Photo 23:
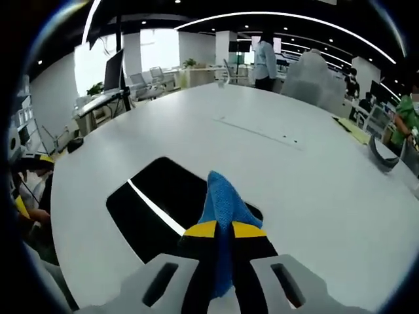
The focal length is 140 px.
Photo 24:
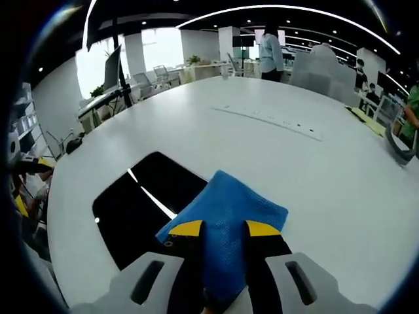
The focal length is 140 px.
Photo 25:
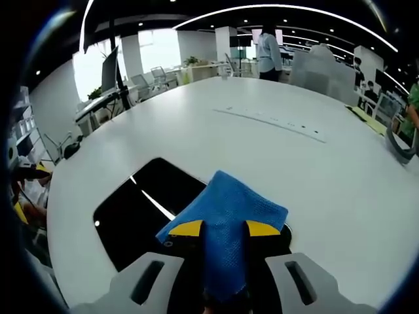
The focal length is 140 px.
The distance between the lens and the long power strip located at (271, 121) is 30.2cm.
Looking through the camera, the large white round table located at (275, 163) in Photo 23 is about 26.8cm away.
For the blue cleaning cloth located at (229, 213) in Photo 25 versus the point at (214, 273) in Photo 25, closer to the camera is the point at (214, 273) in Photo 25.
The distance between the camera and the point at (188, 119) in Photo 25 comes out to 33.9cm.
